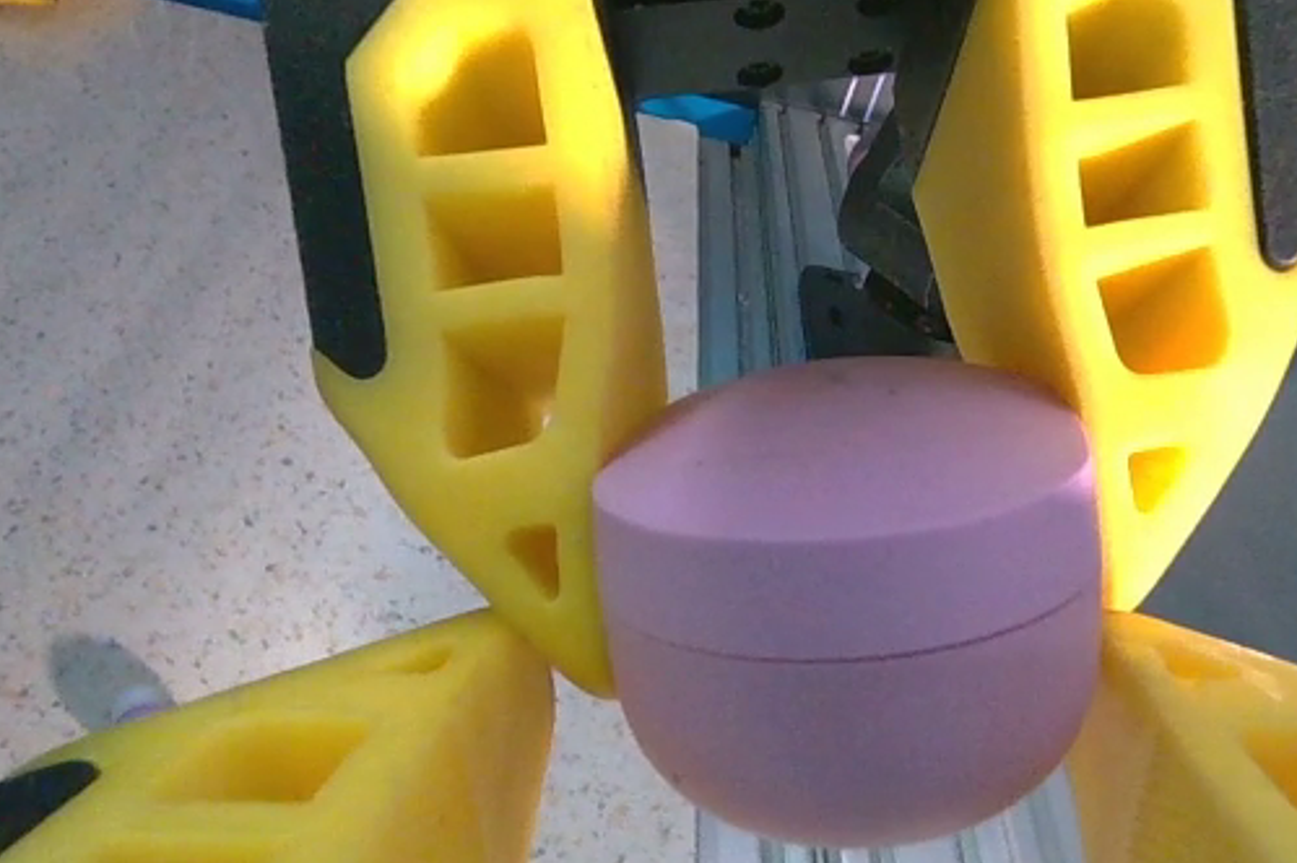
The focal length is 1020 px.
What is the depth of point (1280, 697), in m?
0.07
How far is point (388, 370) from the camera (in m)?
0.08
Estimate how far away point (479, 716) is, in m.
0.08
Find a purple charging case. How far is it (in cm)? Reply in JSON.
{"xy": [851, 549], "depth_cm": 6.4}
